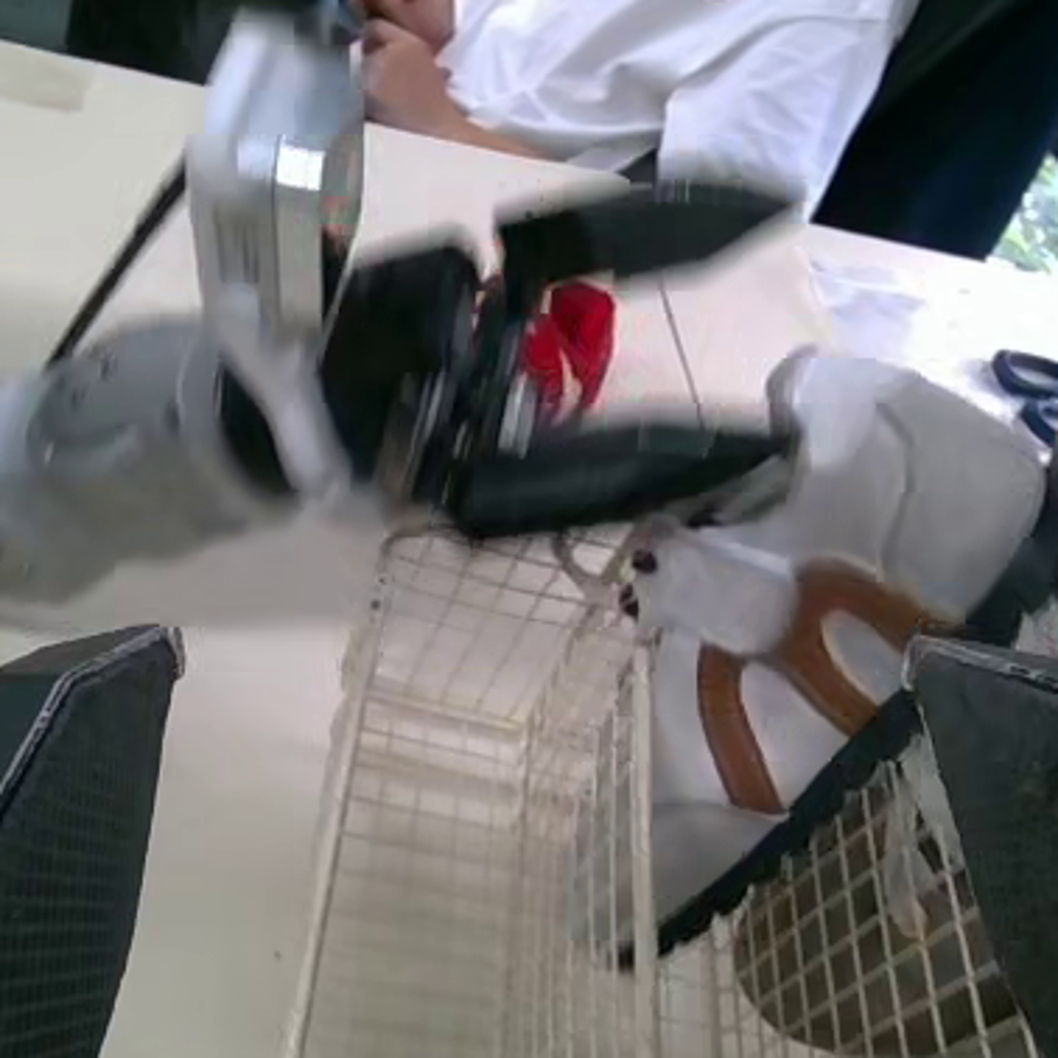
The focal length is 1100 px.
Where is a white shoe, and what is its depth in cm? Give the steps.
Pixel: (787, 611)
Opposite edges: (653, 548), (876, 708)
Apparent span = √((876 - 653)² + (708 - 548)²) = 274 px
True span ≈ 6.0 cm
Depth = focal length × true span / apparent span = 1100 × 6.0 / 274 = 24.1 cm
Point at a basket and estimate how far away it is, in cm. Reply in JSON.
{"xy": [488, 801], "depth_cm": 36.4}
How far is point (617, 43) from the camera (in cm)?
87.4
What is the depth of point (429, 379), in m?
0.233
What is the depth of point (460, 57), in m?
0.937
